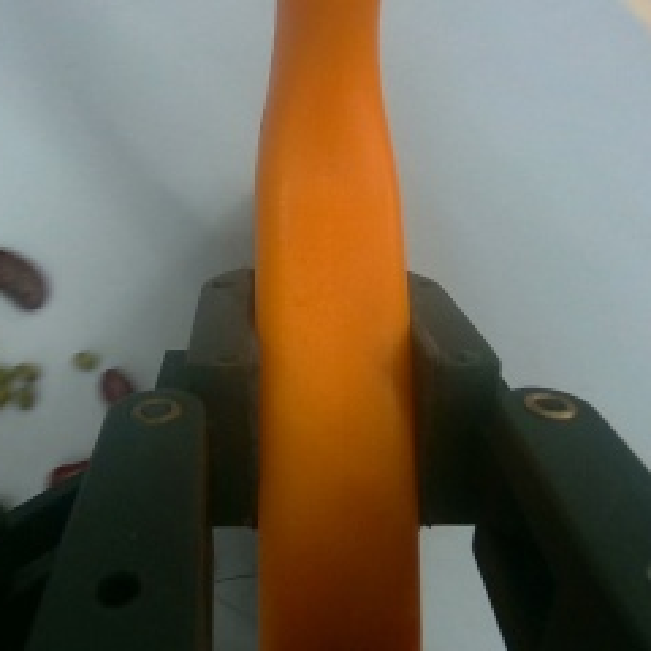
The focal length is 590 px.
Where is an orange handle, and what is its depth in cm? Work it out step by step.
Location: (332, 310)
Edge pixels: (256, 326), (408, 324)
Size in the image = √((408 − 256)² + (326 − 324)²) = 152 px
True size ≈ 2.2 cm
Distance from the camera = focal length × true size / size in the image = 590 × 2.2 / 152 = 8.5 cm
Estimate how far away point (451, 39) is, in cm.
18.1
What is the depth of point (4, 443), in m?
0.128
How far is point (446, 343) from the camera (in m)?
0.082
